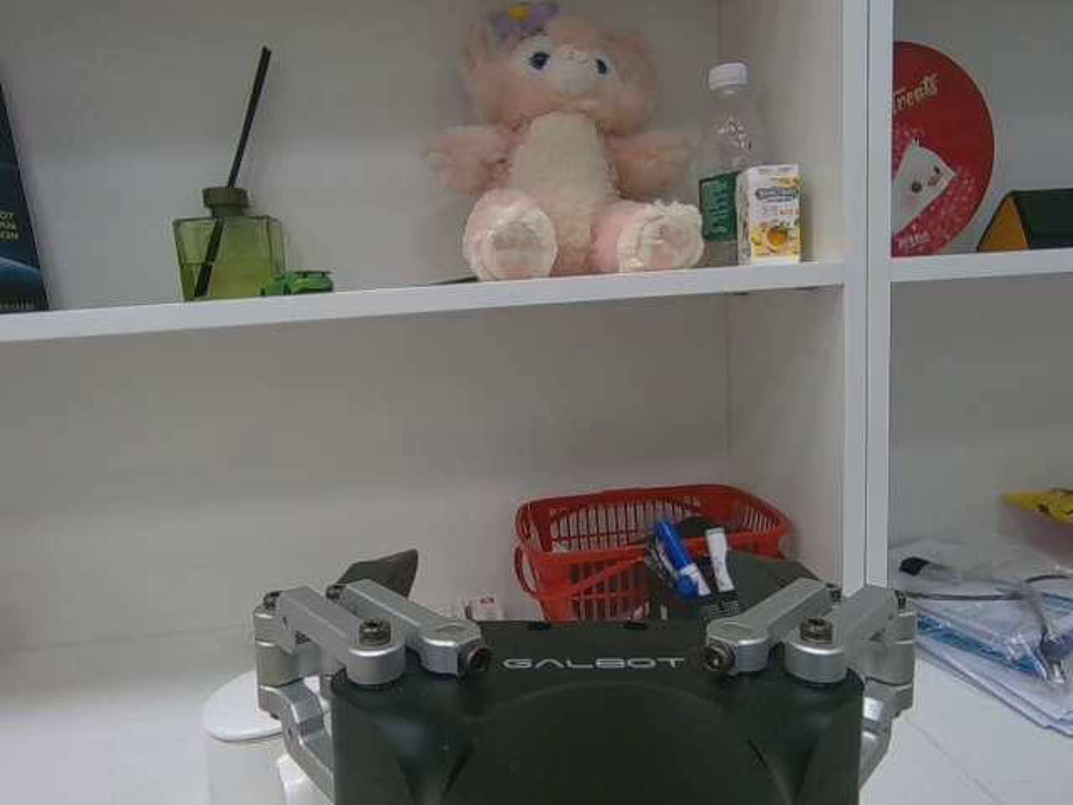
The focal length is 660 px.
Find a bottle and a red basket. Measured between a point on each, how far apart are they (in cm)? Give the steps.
Bottle: at (731, 138), depth ≈ 57.1 cm
Red basket: at (587, 582), depth ≈ 56.7 cm
Gap across the image ≈ 40.4 cm
Depth gap = 57.1 - 56.7 = 0.4 cm
Total distance = sqrt(gap across the image^2 + depth gap^2) = sqrt(40.4^2 + 0.4^2) = 40.4 cm
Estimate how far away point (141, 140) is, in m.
0.649
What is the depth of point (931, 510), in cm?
80.0
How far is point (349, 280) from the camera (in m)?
0.692
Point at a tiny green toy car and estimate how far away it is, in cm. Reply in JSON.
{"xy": [289, 284], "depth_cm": 53.1}
